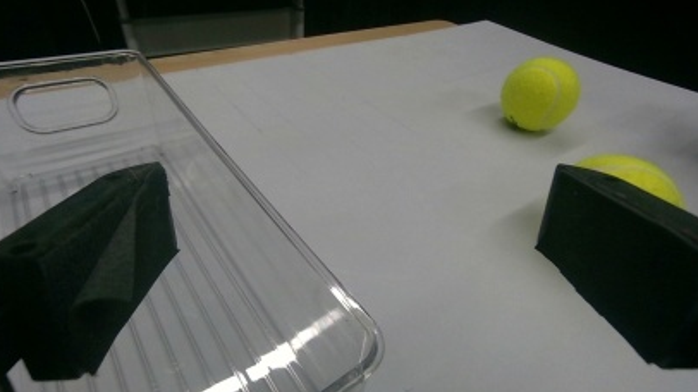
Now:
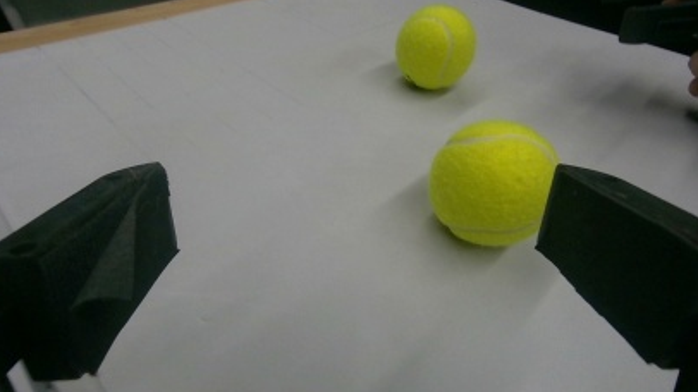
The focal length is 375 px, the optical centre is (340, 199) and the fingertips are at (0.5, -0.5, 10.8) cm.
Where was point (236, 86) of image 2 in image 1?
[356, 113]
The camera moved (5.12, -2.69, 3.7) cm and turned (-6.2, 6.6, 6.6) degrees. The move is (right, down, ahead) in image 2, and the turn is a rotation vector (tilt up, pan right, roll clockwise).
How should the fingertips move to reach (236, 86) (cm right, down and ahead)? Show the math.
Same point in image 1: (356, 113)
Lens distortion: small
With the camera's turn undone = (356, 113) rotated by (6.2, -6.6, -6.6) degrees = (300, 70)
Parallax in x = 300 - 236 = 64 px
Pixels from centre = 300 - 340 = -40 px
Depth = (focal length · move right - pixels from centre · move ahead) / parallax = (375 · 5.12 - (-40) · 3.7) / 64 = (1920 - (-148)) / 64 = 2068 / 64 = 32.3 cm
Right of the camera = (x - centre x) · depth / focal length = (236 - 340) · 32.3 / 375 = -9.0 cm
Down from the camera = (y - centre y) · depth / focal length = (86 - 199) · 32.3 / 375 = -9.7 cm
From the fingertips = (right, down, depth) - fingertips = (-9.0, -9.7, 32.3) - (0.5, -0.5, 10.8) = (-9.5, -9.2, 21.5) cm
If I closed now, would that point be between the fingertips? no
